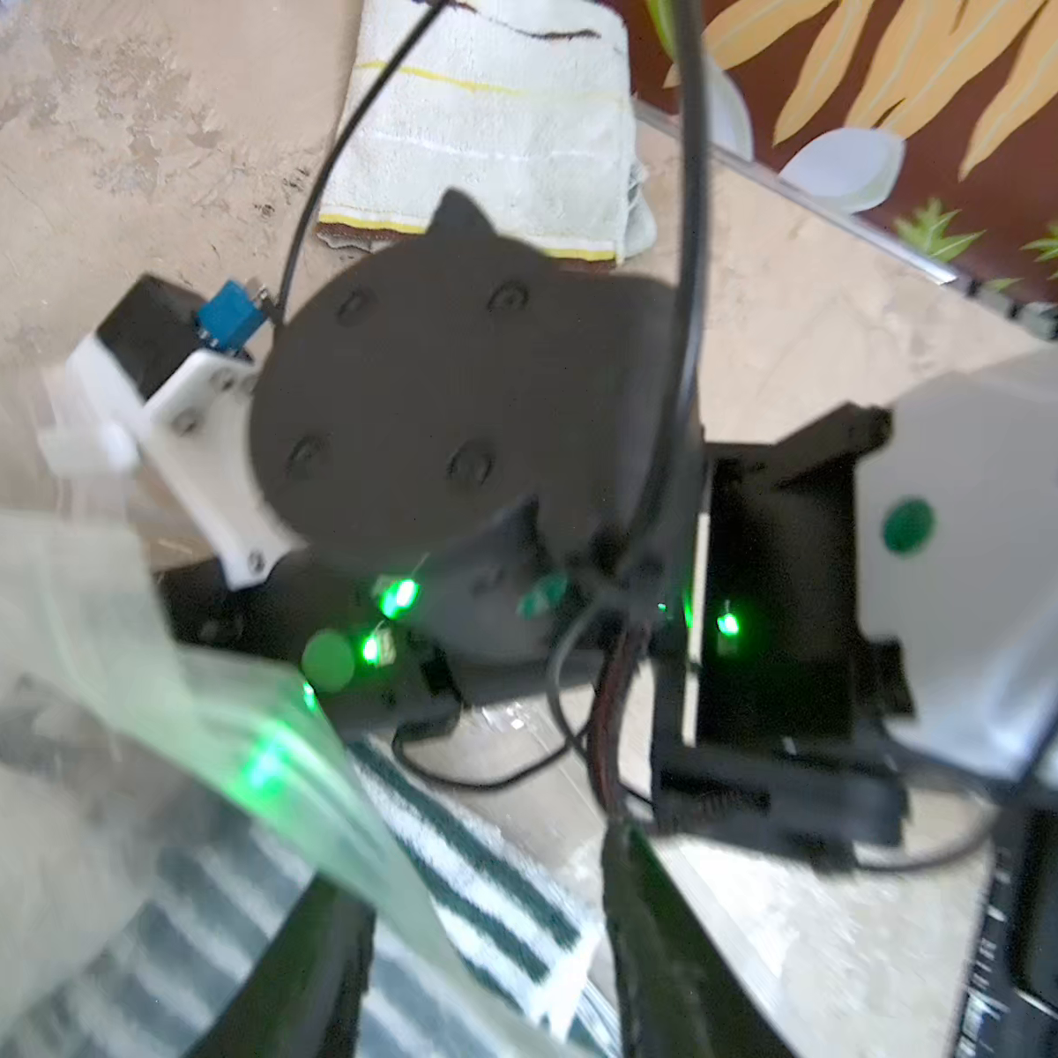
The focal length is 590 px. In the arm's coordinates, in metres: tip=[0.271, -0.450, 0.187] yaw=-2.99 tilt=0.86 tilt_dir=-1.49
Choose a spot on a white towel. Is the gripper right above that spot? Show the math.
White towel: pixel (499, 115)
Where the gripper would land: (465, 806)
Error right in the picture ≈ 0.015 m
Error up in the picture ≈ 0.357 m
Picture right, in the arm's axes = (cos(yaw), sin(yaw)) = (cos(-2.99), sin(-2.99)) = (-0.989, -0.151)
Picture up, in the arm's axes = (-sin(yaw), cos(yaw)) = (0.151, -0.989)
Move = error right · picture right + error up · picture up = 0.015 · (-0.989, -0.151) + 0.357 · (0.151, -0.989) = (0.039, -0.355) m
New position = tip + move = (0.271, -0.450) + (0.039, -0.355) = (0.310, -0.805) m
Length of the move = √(0.039² + (-0.355)²) = 0.357 m
Lined up (within 0.02 m)? 0.357 ≥ 0.02, so no
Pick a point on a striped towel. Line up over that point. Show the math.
Striped towel: pixel (229, 923)
Where the gripper would land: (465, 806)
Error right in the picture ≈ -0.093 m
Error up in the picture ≈ -0.038 m
Picture right, in the arm's axes = (cos(yaw), sin(yaw)) = (cos(-2.99), sin(-2.99)) = (-0.989, -0.151)
Picture up, in the arm's axes = (-sin(yaw), cos(yaw)) = (0.151, -0.989)
Move = error right · picture right + error up · picture up = -0.093 · (-0.989, -0.151) + (-0.038) · (0.151, -0.989) = (0.086, 0.052) m
New position = tip + move = (0.271, -0.450) + (0.086, 0.052) = (0.357, -0.398) m
Length of the move = √(0.086² + 0.052²) = 0.100 m
Lined up to begin with (within 0.02 m)? 0.100 ≥ 0.02, so no
